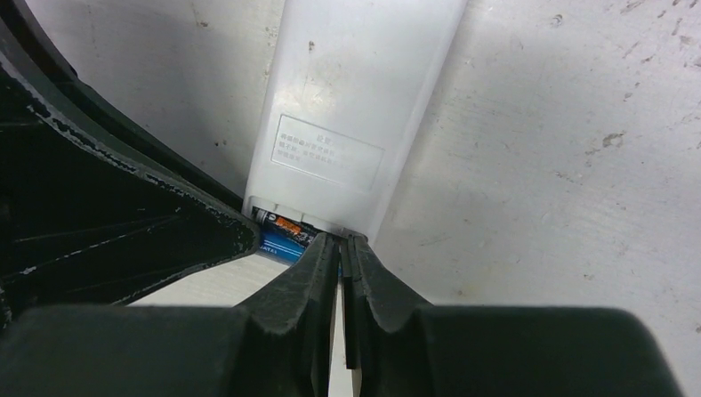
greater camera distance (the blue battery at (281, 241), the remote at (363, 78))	the blue battery
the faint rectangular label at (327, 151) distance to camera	13.6 centimetres
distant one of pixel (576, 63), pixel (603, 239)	pixel (603, 239)
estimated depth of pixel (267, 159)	14.2 centimetres
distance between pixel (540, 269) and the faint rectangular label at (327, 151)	9.9 centimetres
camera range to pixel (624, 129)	13.3 centimetres
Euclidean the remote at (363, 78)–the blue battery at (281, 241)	7.3 centimetres
